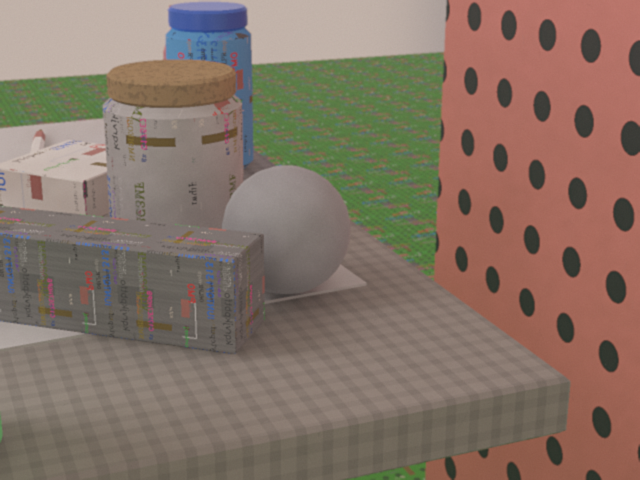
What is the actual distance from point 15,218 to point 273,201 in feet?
0.422

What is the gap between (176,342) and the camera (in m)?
0.493

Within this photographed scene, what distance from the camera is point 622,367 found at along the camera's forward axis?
2.643 ft

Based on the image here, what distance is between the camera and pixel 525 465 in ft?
3.140

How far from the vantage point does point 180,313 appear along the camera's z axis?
0.487 metres

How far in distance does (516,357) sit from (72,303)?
210 mm

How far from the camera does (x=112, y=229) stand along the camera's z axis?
0.510 metres

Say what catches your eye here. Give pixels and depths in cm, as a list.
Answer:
- jar (173, 141): 58.5 cm
- ball (292, 225): 51.7 cm

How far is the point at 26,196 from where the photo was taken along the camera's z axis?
26.60 inches

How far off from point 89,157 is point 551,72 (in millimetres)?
375

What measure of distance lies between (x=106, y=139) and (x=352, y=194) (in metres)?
2.668

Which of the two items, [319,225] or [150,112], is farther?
[150,112]

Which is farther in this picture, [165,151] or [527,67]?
[527,67]

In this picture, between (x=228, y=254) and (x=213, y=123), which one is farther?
(x=213, y=123)

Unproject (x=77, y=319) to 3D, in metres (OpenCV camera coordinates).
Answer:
(-0.116, 0.038, 0.505)

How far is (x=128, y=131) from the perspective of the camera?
58.9 centimetres

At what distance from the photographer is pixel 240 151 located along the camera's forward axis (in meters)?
0.621

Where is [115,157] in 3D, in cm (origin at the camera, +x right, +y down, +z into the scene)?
(-11.6, -4.7, 60.2)
